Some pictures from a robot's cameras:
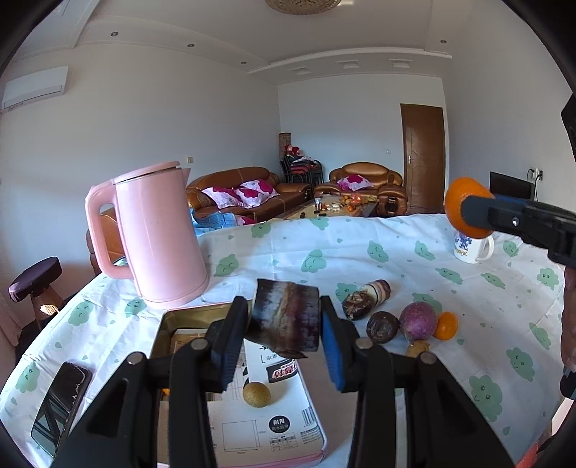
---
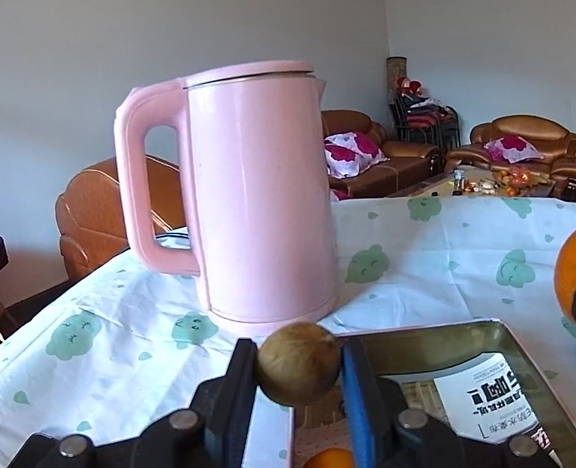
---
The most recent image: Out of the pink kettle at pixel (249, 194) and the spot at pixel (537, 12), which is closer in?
the pink kettle at pixel (249, 194)

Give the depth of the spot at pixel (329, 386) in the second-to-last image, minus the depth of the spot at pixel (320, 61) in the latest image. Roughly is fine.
-127 inches

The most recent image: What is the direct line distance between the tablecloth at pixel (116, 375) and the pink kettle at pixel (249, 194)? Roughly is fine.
7 inches

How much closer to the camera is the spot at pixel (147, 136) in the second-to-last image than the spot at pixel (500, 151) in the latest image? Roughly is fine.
39 inches

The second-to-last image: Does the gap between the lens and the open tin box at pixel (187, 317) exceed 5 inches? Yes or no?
yes

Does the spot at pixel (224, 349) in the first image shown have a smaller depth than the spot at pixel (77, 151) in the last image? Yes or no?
yes

